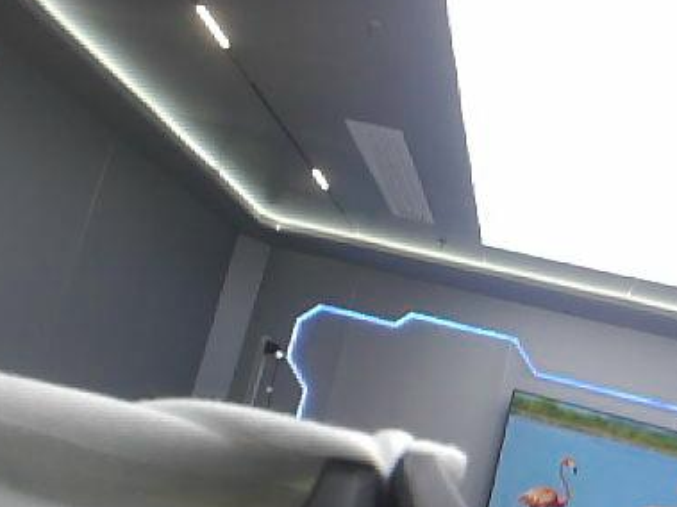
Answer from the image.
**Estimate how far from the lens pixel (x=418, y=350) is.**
~381 cm

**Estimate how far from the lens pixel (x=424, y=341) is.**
~381 cm

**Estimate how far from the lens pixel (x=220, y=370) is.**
~406 cm

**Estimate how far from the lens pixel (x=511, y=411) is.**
~363 cm

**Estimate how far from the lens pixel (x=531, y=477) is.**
~355 cm

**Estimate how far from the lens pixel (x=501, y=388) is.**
~367 cm

